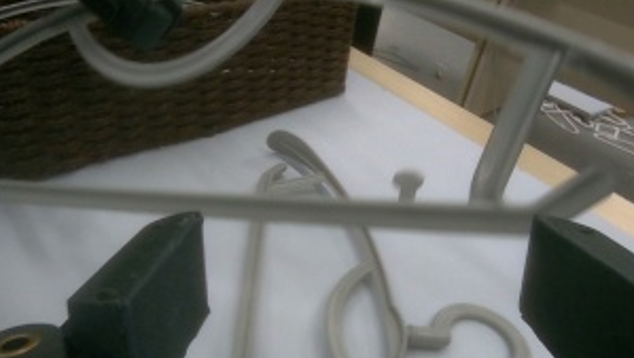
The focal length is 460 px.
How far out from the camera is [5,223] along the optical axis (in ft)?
1.082

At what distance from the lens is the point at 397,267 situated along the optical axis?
0.341 metres

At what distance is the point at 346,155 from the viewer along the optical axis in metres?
0.454

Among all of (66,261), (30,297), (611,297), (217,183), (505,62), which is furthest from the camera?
(505,62)

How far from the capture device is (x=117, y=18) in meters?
0.211

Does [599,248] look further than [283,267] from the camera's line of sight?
No

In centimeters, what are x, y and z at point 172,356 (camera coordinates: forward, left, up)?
(8.0, 2.5, -3.1)

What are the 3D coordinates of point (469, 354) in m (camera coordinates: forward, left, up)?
(0.287, -0.098, -0.113)

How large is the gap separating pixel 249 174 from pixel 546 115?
2.005 metres

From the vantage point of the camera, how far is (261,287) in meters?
0.312

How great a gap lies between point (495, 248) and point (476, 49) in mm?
1547

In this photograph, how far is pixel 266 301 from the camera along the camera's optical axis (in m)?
0.302

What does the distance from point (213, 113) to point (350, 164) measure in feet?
0.458

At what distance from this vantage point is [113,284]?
0.068m

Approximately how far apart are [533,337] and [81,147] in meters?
0.370

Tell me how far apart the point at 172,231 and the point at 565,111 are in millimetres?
2379

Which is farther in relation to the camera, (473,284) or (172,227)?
(473,284)

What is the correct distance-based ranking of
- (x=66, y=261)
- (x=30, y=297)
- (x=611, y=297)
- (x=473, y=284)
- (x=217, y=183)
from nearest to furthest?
(x=611, y=297), (x=30, y=297), (x=66, y=261), (x=473, y=284), (x=217, y=183)

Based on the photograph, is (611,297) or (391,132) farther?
(391,132)

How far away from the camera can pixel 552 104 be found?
2152 mm

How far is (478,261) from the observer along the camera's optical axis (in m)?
0.356

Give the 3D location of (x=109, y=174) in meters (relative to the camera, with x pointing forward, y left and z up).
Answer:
(0.388, 0.174, 0.003)

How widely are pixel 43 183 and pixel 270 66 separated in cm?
22.7
